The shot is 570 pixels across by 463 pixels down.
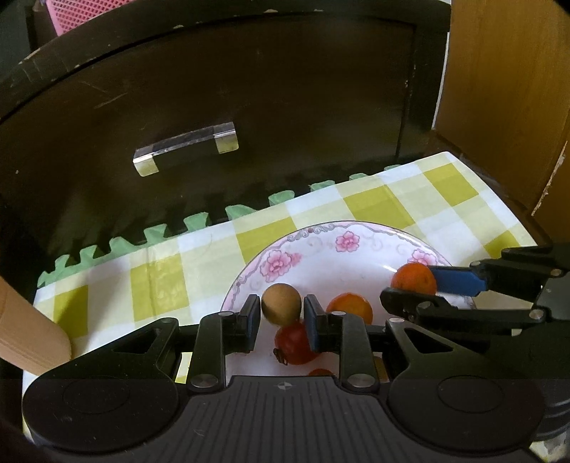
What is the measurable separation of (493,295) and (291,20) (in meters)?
0.291

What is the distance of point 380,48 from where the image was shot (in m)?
0.186

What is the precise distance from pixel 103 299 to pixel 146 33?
234mm

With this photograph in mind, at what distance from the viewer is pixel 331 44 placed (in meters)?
0.177

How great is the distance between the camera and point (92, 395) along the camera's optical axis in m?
0.043

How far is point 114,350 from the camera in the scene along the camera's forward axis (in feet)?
0.223

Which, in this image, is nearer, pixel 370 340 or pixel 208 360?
pixel 208 360

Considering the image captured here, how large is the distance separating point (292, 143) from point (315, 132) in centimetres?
2.5

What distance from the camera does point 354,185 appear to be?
0.275 meters

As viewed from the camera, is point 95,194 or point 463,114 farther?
point 463,114

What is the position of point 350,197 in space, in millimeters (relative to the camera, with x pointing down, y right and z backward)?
(-44, 67, -266)

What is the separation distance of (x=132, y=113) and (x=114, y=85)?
0.099ft

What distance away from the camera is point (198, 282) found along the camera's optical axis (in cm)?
22.1

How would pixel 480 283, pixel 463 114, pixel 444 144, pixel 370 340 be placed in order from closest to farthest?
pixel 370 340 → pixel 480 283 → pixel 463 114 → pixel 444 144

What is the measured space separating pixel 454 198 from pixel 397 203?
0.077 m

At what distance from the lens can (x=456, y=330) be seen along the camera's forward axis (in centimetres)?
9.6

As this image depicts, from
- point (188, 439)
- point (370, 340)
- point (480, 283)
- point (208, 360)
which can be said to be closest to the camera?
point (188, 439)

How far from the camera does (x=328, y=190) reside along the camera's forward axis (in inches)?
10.70

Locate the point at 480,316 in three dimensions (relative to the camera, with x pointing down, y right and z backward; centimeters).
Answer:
(3.2, 8.5, -9.0)

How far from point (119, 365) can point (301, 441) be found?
52mm

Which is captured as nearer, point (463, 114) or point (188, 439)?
point (188, 439)

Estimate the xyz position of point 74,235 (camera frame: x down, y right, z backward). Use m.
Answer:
(-0.006, -0.236, -0.232)

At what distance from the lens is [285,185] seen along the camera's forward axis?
277 millimetres
